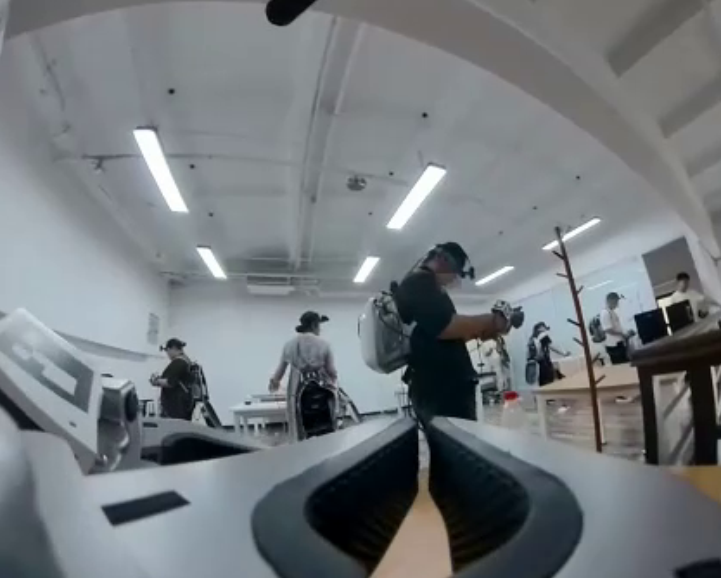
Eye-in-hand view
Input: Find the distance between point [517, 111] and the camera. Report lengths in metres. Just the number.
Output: 2.21
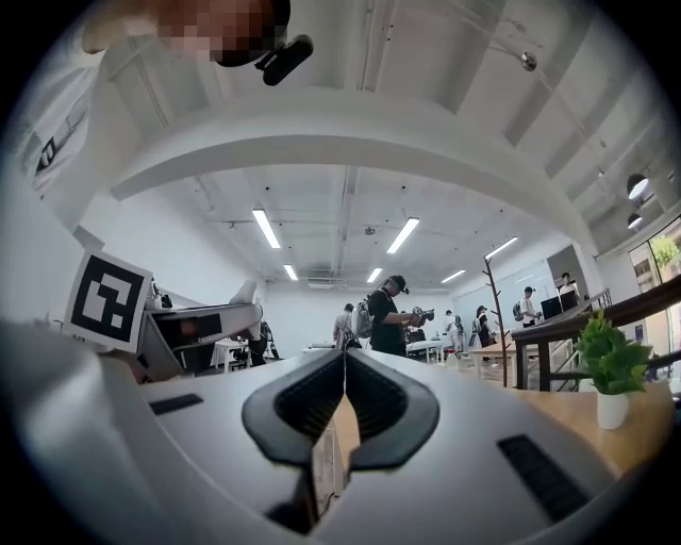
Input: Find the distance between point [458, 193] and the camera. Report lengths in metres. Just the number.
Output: 2.69
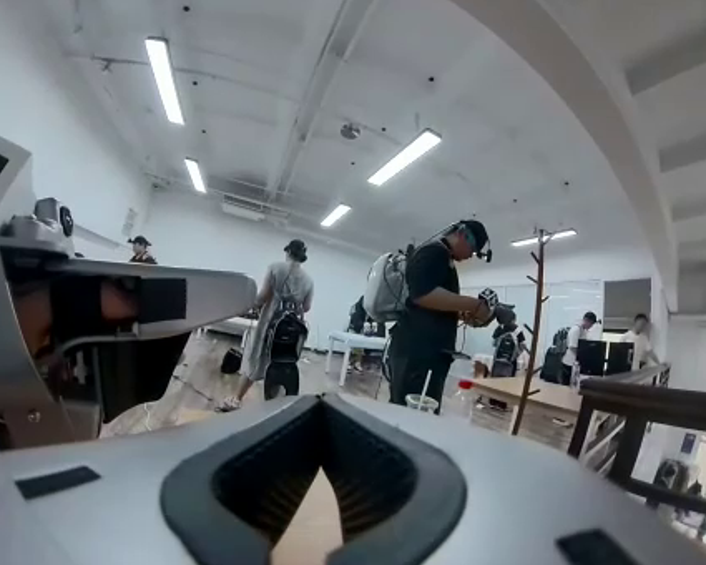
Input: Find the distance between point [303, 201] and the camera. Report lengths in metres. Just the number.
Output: 5.59
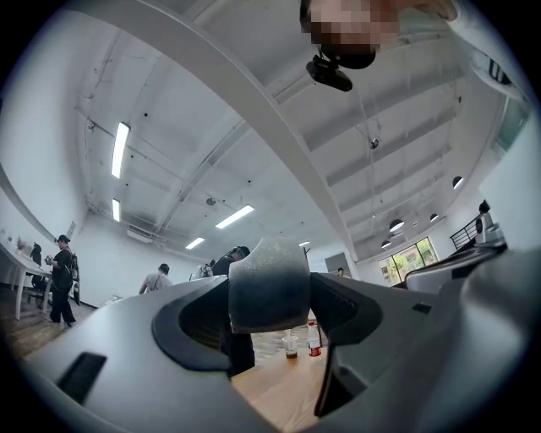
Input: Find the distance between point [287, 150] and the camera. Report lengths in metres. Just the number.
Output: 0.98
